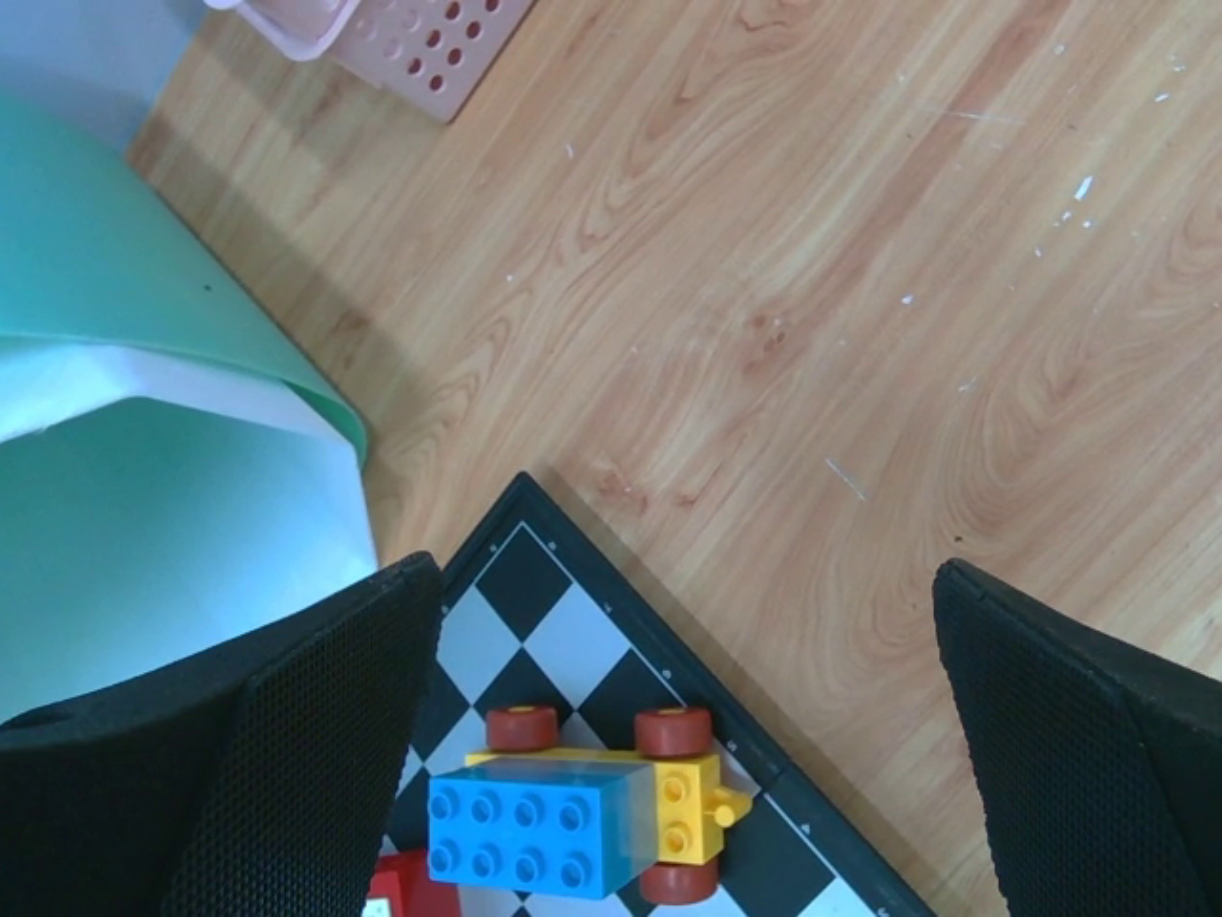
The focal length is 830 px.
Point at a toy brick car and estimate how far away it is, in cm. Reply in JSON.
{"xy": [552, 820], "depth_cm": 24.5}
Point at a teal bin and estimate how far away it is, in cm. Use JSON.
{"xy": [115, 440], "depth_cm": 45.3}
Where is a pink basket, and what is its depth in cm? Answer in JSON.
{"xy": [419, 46], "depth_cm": 36.5}
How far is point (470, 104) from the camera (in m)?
0.41
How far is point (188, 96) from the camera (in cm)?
49.7
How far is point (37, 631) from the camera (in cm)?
40.4
